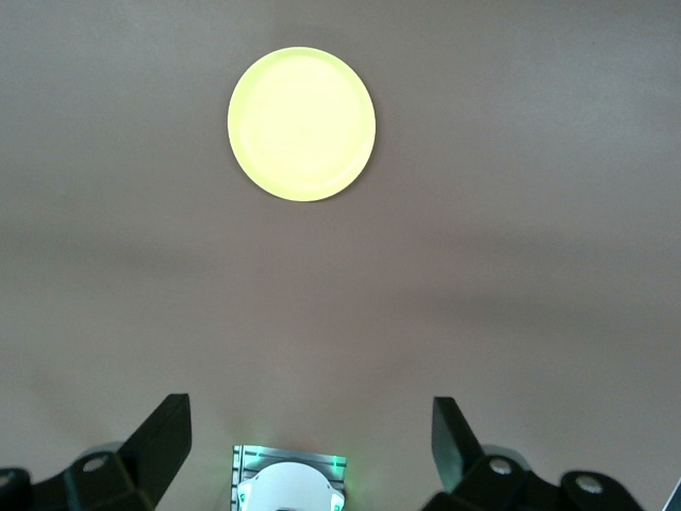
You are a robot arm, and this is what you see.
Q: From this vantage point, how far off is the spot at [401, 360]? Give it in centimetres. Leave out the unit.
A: 63.1
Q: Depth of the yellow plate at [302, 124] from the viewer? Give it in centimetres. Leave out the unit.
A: 52.4
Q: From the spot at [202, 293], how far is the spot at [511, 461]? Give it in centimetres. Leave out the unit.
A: 55.7
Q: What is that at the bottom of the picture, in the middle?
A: It is a white, rounded device with a green glow around it.
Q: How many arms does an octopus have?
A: An octopus has eight arms.
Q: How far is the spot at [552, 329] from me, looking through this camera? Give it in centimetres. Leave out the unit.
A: 60.8
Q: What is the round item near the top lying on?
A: Table
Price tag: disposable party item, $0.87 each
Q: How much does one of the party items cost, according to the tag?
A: $0.87 each
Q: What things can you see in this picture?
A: Yellow-green plate, black gripper fingers, white rounded device, grey tabletop
